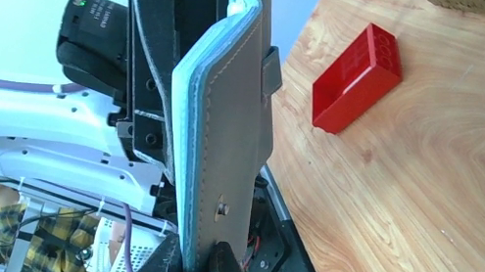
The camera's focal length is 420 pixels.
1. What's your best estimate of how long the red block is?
4.4 inches.
